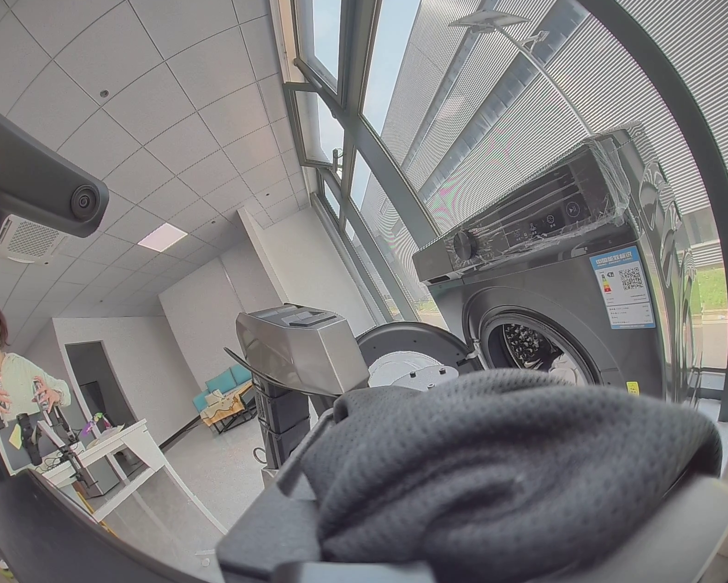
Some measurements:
Please tell me the depth of the spot at pixel [225, 465] as seen from the camera. Use m. Reply in plain English. -> I'd say 1.98 meters.
Depth-wise, the spot at pixel [423, 180] or the spot at pixel [169, 170]: which comes first? Reply in plain English. -> The spot at pixel [423, 180], I think.
How far off is the spot at pixel [225, 465] from the spot at pixel [264, 196], in m? Reply in plain English. -> Roughly 3.76 meters.
Distance from the spot at pixel [169, 170] to the spot at pixel [443, 87], in m? Reply in plain English. -> Around 2.71 meters.
Which is farther out, the spot at pixel [184, 185] or the spot at pixel [264, 196]? Reply in plain English. -> The spot at pixel [264, 196] is more distant.
Can you measure the spot at pixel [184, 185] to the spot at pixel [423, 180], in m? Reply in plain English. -> It's about 2.73 meters.
